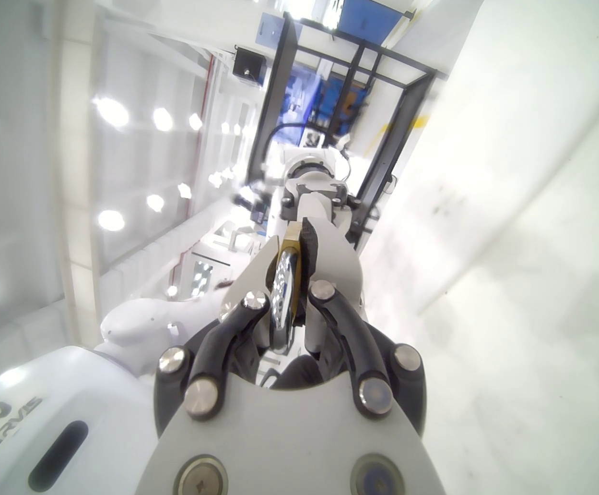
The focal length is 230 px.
I'd like to know how much farther the surface at [69, 290] is than the surface at [192, 9] from where the camera is. -> Roughly 1.5 ft
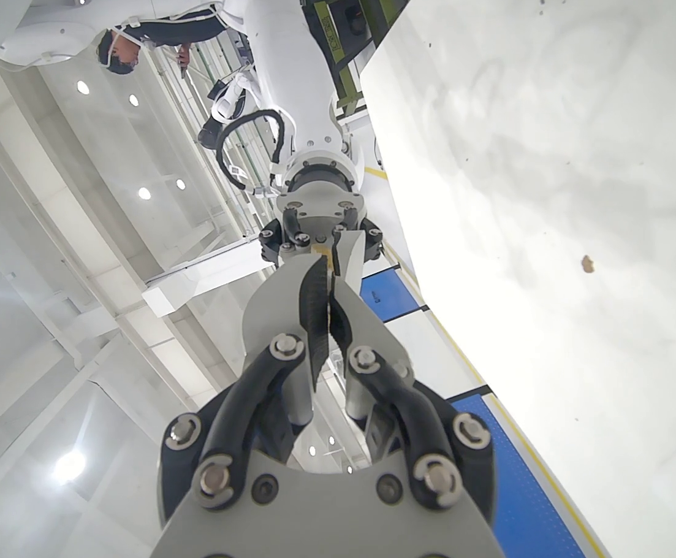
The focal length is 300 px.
I'd like to know how much farther the surface at [428, 330] is than the surface at [645, 291] from where the camera is. -> Roughly 10.6 ft
